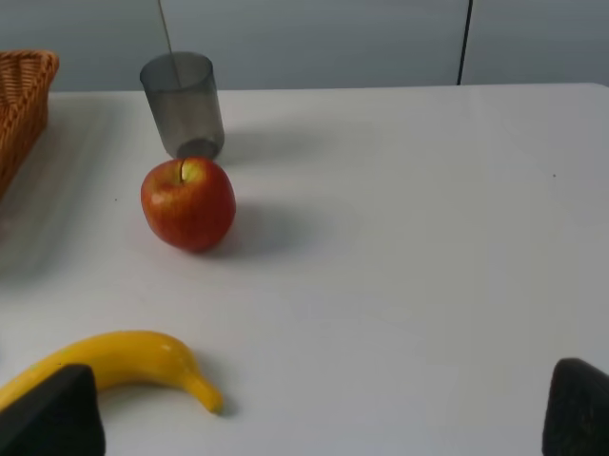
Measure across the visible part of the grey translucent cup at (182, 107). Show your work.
Physical size ≈ 6.3 cm
Endpoints: (153, 114), (217, 100)
Size in the image = √((217 - 153)² + (114 - 100)²) = 66 px
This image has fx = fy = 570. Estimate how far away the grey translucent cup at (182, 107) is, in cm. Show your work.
Distance = focal length · physical size / size in the image = 570 · 6.3 / 66 = 54.4 cm
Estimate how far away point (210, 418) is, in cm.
39.9
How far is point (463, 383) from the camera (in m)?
0.407
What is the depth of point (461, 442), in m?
0.378
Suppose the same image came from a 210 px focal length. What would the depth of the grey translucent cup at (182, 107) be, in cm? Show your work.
Distance = focal length · physical size / size in the image = 210 · 6.3 / 66 = 20.0 cm
